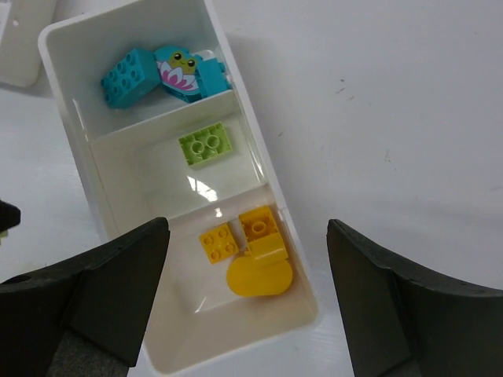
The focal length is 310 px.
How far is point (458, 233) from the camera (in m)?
0.325
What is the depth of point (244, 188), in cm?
32.9
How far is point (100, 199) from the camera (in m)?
0.242
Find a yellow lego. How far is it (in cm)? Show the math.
Location: (218, 243)
Edge pixels: (212, 230), (226, 257)
Size in pixels = √((226 − 212)² + (257 − 230)²) = 30 px
Real size ≈ 3.0 cm
Depth = focal length × real size / size in pixels = 310 × 3.0 / 30 = 31.0 cm
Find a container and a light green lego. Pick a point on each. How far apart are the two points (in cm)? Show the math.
Container: pixel (137, 176), depth ≈ 32.9 cm
Light green lego: pixel (208, 143), depth ≈ 30.7 cm
Offset in the image plane ≈ 8.6 cm
Depth offset = 32.9 − 30.7 = 2.2 cm
Distance = √(offset in the image plane² + depth offset²) = √(8.6² + 2.2²) = 8.9 cm
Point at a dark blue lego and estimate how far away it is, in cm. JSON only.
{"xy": [135, 76], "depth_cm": 28.1}
